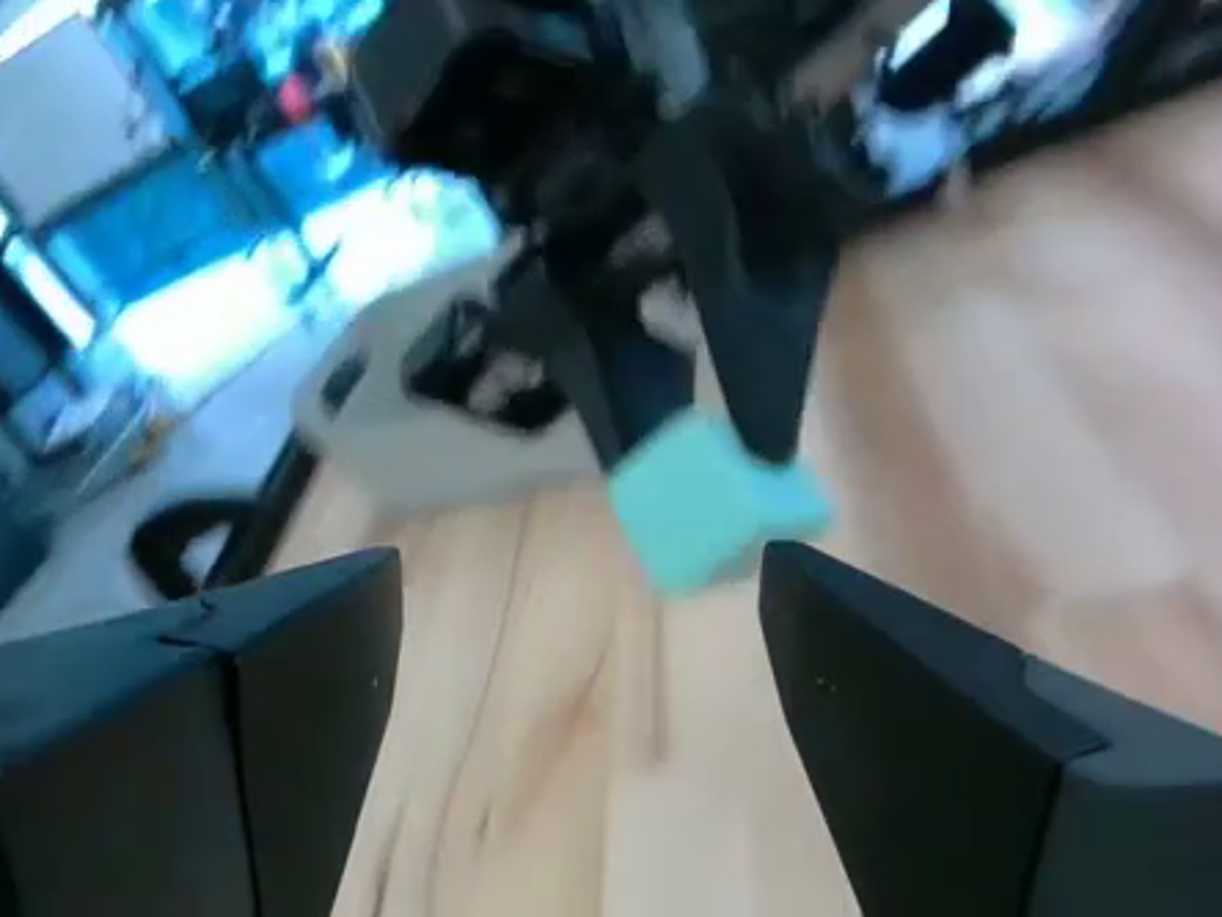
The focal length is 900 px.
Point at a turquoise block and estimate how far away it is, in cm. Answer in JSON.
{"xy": [711, 502], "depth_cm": 17.7}
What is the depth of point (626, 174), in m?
0.24
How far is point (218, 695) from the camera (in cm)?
6.2
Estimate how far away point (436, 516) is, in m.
0.47
